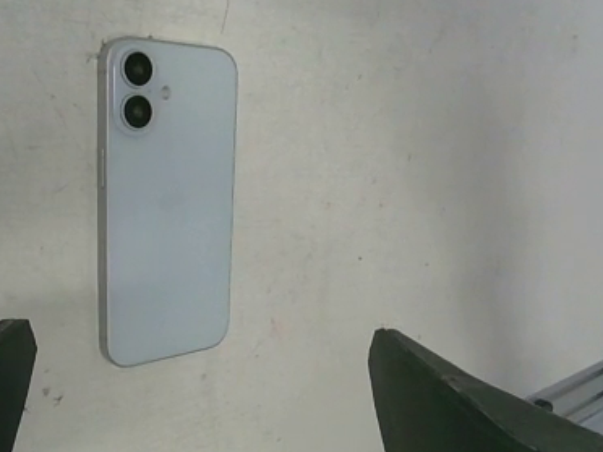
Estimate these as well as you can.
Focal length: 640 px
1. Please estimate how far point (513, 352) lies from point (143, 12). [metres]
approximately 0.446 metres
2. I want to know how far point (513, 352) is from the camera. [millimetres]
approximately 580 millimetres
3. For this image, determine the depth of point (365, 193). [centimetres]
approximately 40.0 centimetres
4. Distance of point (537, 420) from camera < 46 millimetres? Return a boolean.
false
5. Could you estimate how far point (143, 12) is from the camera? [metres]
approximately 0.275 metres
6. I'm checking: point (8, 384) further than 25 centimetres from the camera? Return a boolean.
false
